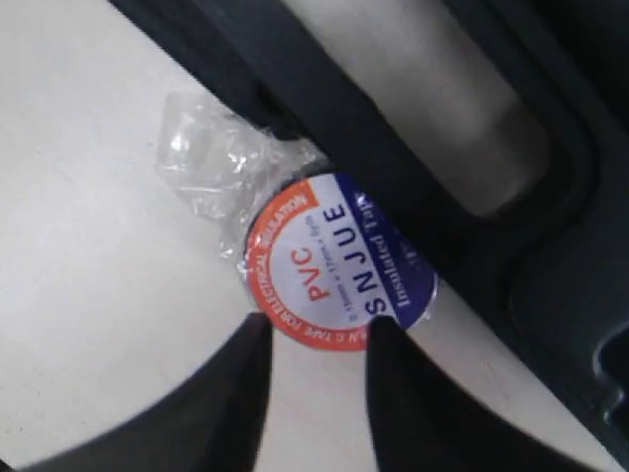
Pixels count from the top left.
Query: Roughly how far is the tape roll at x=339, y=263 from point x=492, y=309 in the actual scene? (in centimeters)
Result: About 3.9 cm.
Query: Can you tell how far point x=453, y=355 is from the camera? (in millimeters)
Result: About 155 mm.
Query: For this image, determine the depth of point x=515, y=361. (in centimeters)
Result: About 15.0 cm.
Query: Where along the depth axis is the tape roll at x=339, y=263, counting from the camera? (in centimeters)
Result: About 12.8 cm.
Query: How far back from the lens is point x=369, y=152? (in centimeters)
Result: About 11.9 cm.
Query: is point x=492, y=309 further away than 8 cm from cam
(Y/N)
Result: Y.
